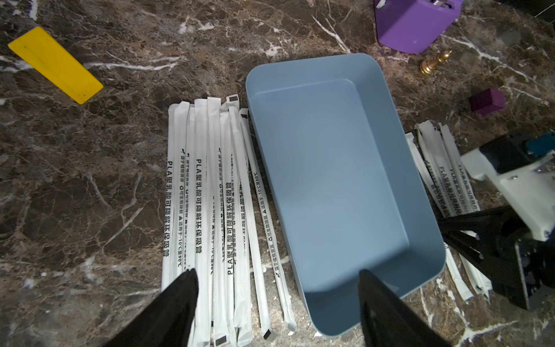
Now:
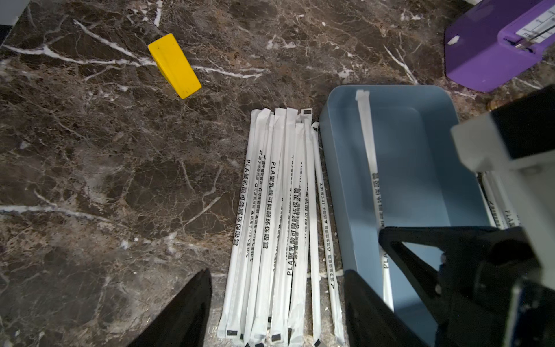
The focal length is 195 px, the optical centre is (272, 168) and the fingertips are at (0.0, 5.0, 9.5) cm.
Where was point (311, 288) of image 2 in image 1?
[254, 282]
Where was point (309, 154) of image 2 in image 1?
[238, 144]
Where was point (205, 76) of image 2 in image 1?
[107, 73]
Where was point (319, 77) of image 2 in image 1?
[244, 59]
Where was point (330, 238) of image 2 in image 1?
[271, 227]
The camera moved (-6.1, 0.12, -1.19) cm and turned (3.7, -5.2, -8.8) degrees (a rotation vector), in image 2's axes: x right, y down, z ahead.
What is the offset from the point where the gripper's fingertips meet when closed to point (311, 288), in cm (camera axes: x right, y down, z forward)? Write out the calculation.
In image 1: (254, 282)
Lens distortion: small
Without the rotation = (254, 282) rotated by (-3.7, 5.2, 8.8) degrees = (253, 296)
Disparity in x = 253 - 311 = -58 px
Pixels from centre = 253 - 272 = -19 px
Depth = (focal length · move right - pixels from centre · move ahead) / disparity = (195 · (-6.1) - (-19) · (-1.19)) / (-58) = (-1189.5 - 22.61) / (-58) = -1212.11 / (-58) = 20.9 cm
Right of the camera ≈ 4.2 cm
Down from the camera ≈ 12.1 cm
Offset = (right, down, depth) - fingertips = (4.2, 12.1, 20.9) - (0.0, 5.0, 9.5) = (4.2, 7.1, 11.4) cm
Between the fingers? no
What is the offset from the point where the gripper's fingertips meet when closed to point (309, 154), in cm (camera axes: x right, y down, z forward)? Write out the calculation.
In image 1: (238, 144)
Lens distortion: small
Without the rotation = (238, 144) rotated by (-3.7, 5.2, 8.8) degrees = (259, 153)
Disparity in x = 259 - 309 = -50 px
Pixels from centre = 259 - 272 = -13 px
Depth = (focal length · move right - pixels from centre · move ahead) / disparity = (195 · (-6.1) - (-13) · (-1.19)) / (-50) = (-1189.5 - 15.47) / (-50) = -1204.97 / (-50) = 24.1 cm
Right of the camera = (x - centre x) · depth / focal length = (309 - 272) · 24.1 / 195 = 4.6 cm
Down from the camera = (y - centre y) · depth / focal length = (154 - 168) · 24.1 / 195 = -1.7 cm
Offset = (right, down, depth) - fingertips = (4.6, -1.7, 24.1) - (0.0, 5.0, 9.5) = (4.6, -6.7, 14.6) cm
Between the fingers? no
